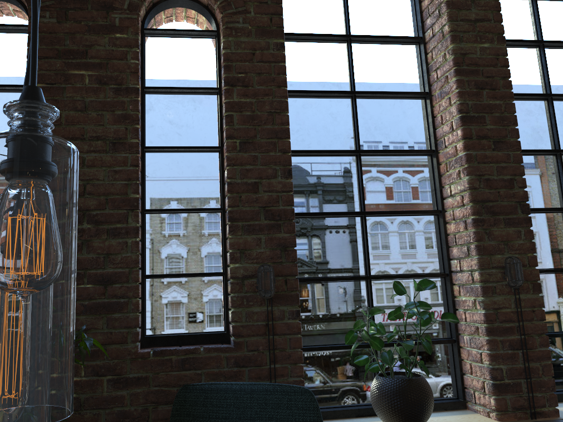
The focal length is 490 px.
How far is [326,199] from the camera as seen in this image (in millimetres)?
2684

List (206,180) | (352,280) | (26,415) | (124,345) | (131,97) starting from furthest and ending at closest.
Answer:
(352,280)
(206,180)
(131,97)
(124,345)
(26,415)

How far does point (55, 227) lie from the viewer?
0.36m

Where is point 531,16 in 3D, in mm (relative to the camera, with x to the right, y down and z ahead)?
(1534, -1200, 3154)

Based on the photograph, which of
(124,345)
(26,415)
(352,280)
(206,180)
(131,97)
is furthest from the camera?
(352,280)

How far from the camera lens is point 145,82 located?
7.94ft

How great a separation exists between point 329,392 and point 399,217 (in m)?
0.99

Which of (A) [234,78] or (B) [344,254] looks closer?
(A) [234,78]

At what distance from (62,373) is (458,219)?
100 inches

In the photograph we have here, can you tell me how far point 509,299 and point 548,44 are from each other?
166 cm

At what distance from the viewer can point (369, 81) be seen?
2.85m

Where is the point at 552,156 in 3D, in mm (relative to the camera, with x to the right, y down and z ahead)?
(1574, -323, 3021)

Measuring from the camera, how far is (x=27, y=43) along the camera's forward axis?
2184 mm

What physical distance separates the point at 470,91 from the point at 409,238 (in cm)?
83

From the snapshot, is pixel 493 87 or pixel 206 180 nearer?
pixel 206 180

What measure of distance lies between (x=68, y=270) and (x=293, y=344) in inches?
76.8

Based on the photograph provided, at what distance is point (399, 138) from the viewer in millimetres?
2831

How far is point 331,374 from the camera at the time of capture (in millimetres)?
2542

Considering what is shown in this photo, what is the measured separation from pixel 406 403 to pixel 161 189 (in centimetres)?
148

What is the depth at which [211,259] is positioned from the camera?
2.36 metres

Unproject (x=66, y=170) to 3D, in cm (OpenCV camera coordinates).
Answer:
(-17, -3, 38)

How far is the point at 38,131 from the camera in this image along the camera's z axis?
1.22ft

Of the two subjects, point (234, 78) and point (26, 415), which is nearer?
point (26, 415)
